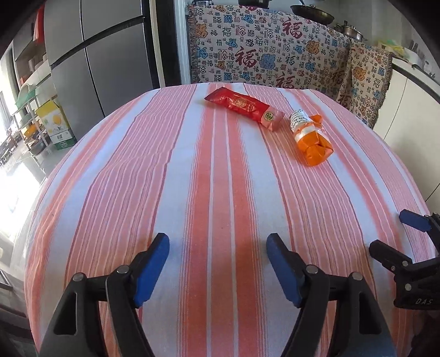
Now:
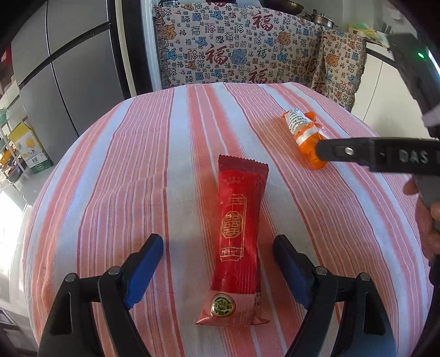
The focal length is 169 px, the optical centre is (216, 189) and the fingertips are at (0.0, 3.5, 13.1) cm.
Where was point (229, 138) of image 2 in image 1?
[234, 132]
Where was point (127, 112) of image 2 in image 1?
[151, 100]
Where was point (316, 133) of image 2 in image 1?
[314, 132]
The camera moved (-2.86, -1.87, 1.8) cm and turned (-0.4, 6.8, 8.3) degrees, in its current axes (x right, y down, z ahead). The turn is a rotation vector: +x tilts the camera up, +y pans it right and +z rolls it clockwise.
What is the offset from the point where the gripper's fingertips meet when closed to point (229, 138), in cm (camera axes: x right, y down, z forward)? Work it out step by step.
In image 1: (234, 132)
Lens distortion: small
Without the rotation = (234, 132) rotated by (0.4, -6.8, -8.3) degrees = (205, 130)
Disparity in x = 205 − 229 = -24 px
Pixels from centre = 205 − 216 = -11 px
Depth = (focal length × move right − pixels from centre × move ahead) ÷ disparity = (169 × (-2.86) − (-11) × 1.8) ÷ (-24) = (-483.34 − (-19.8)) ÷ (-24) = -463.54 ÷ (-24) = 19.3 cm
Right of the camera ≈ 1.5 cm
Down from the camera ≈ -6.1 cm
Offset = (right, down, depth) − fingertips = (1.5, -6.1, 19.3) − (0.0, 3.5, 13.1) = (1.5, -9.6, 6.2) cm
Between the fingers? no
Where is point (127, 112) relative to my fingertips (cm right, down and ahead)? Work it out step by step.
In image 1: (151, 100)
Lens distortion: too large to triangulate
Depth by eye ≈ 24.8 cm
Right of the camera ≈ -16.1 cm
Down from the camera ≈ -13.9 cm
Offset = (right, down, depth) − fingertips = (-16.1, -13.9, 24.8) − (0.0, 3.5, 13.1) = (-16.1, -17.4, 11.7) cm
Between the fingers? no
